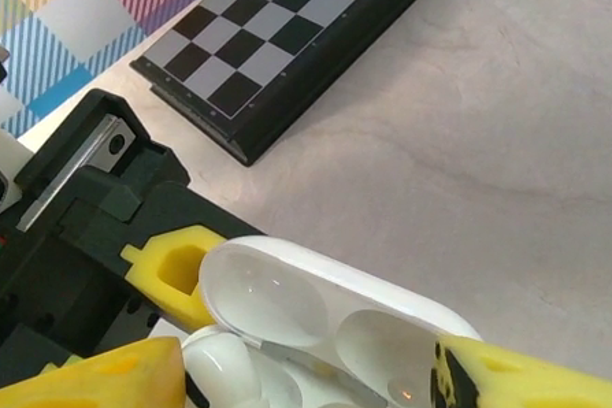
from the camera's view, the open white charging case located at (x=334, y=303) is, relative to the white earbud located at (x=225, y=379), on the right.
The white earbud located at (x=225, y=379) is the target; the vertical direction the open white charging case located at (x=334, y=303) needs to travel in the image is down.
